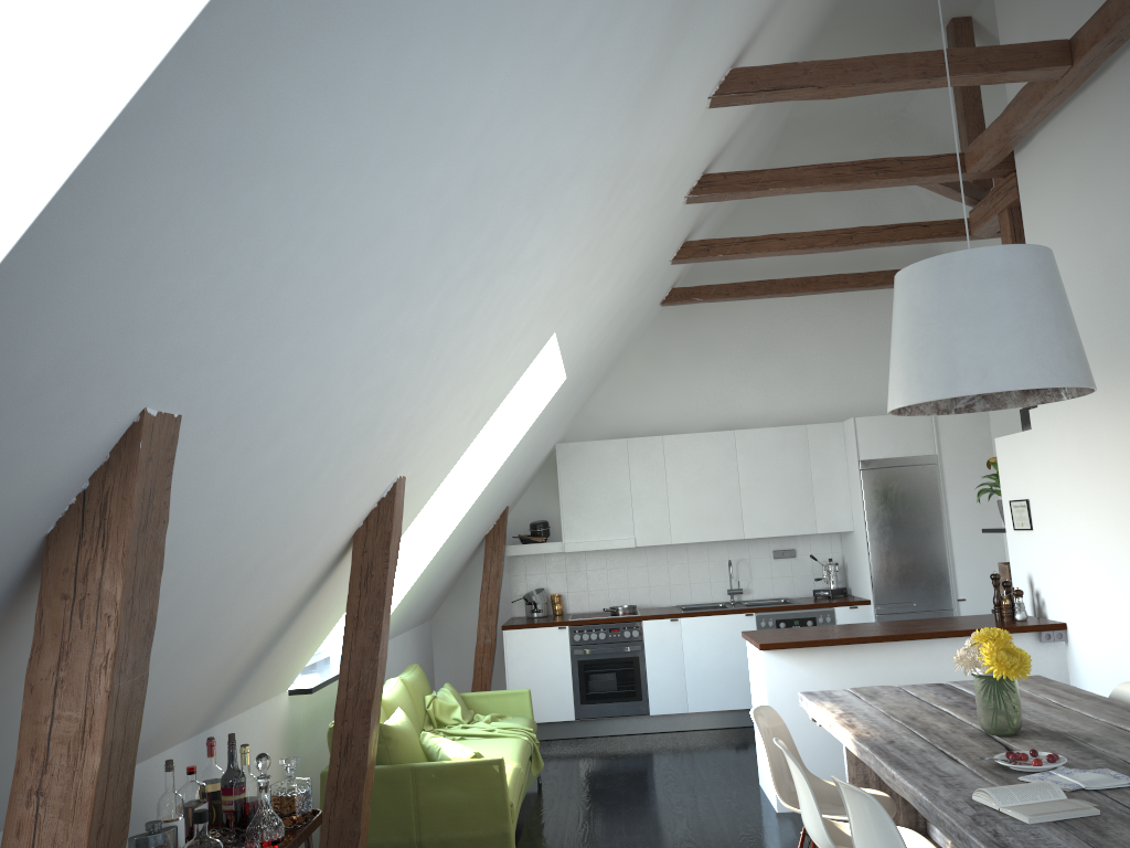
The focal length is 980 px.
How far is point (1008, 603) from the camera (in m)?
5.643
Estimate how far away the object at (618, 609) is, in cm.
816.0
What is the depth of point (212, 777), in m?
3.150
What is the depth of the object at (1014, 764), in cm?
299.2
